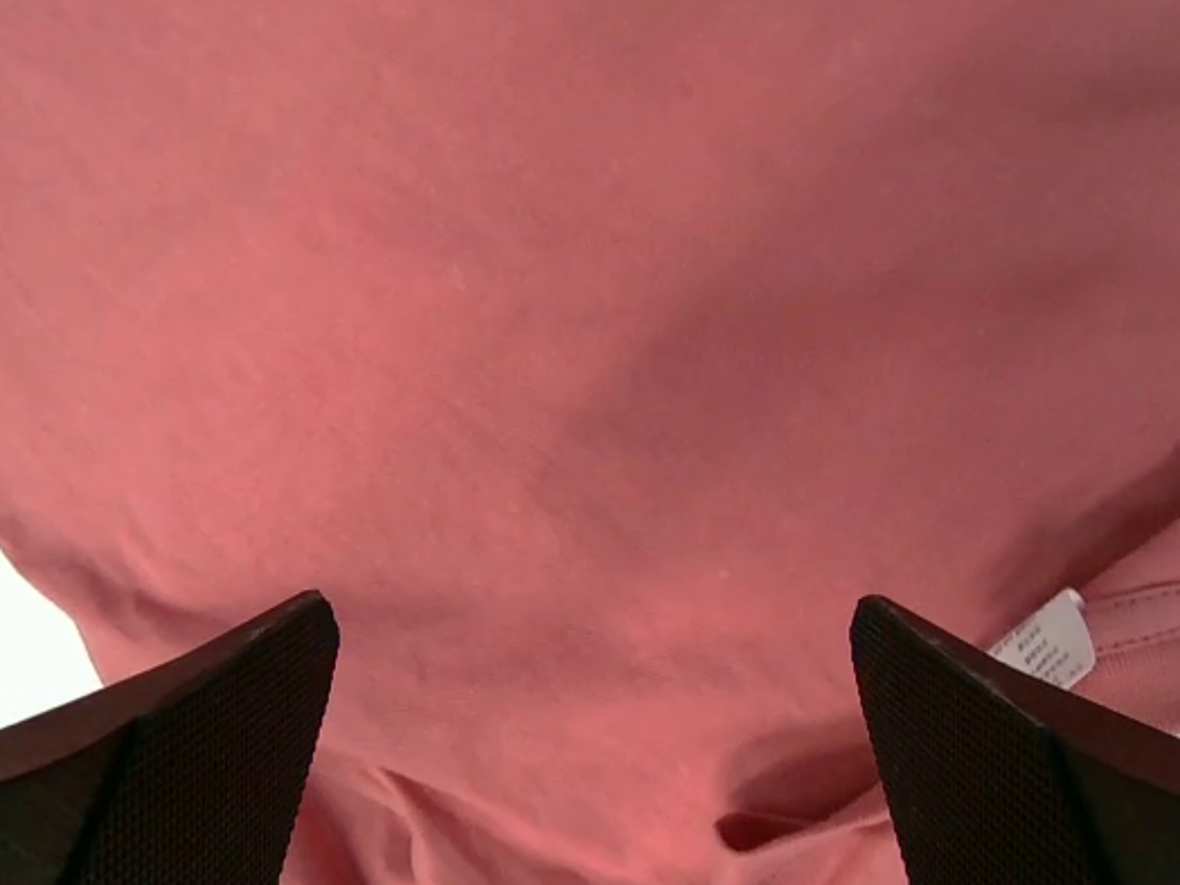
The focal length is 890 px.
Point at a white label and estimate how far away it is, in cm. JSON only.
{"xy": [1055, 649], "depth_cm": 19.7}
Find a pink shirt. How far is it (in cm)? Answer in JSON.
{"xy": [588, 323], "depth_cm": 21.3}
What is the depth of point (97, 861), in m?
0.081
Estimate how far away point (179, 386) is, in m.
0.244
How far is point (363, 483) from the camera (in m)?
0.240
